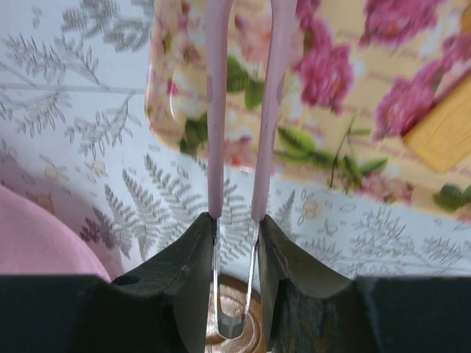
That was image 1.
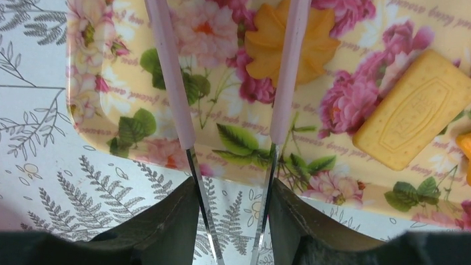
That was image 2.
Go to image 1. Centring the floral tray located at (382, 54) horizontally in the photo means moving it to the left.
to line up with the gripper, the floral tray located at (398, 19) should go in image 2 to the left.
